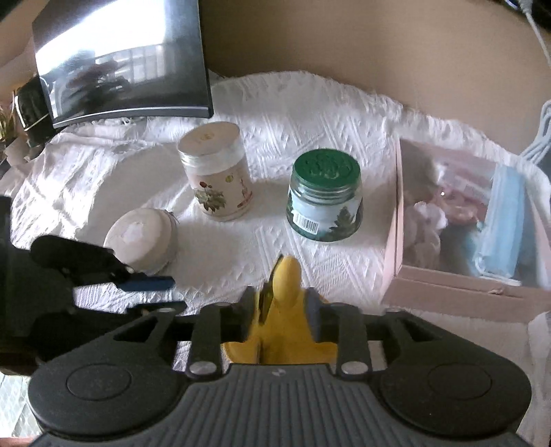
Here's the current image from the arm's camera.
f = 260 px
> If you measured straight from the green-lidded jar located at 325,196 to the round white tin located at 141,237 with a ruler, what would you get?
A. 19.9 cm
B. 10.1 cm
A
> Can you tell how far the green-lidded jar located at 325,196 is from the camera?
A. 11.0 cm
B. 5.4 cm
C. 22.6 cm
C
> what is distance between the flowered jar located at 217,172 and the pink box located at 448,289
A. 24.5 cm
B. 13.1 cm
A
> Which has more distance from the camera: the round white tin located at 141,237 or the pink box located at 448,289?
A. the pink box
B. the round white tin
B
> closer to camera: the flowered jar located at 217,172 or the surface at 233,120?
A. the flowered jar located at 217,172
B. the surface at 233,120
A
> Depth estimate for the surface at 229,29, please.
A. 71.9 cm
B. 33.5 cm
B
